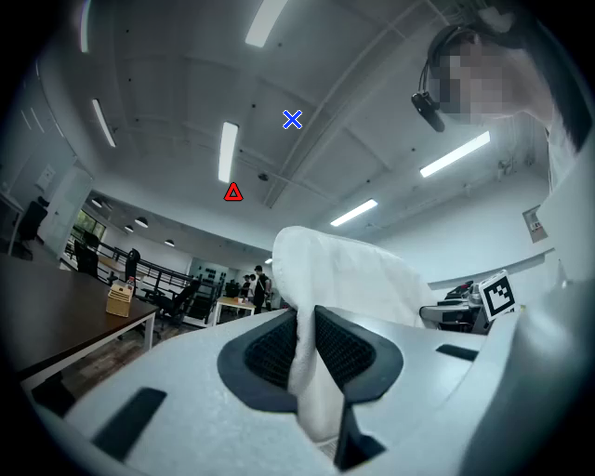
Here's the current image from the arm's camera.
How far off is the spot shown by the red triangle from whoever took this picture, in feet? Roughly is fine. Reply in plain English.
It's 12 ft away.
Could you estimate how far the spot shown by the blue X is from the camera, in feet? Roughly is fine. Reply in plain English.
Around 6 ft.
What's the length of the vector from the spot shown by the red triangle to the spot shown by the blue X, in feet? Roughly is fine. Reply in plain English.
I'd say 8 ft.
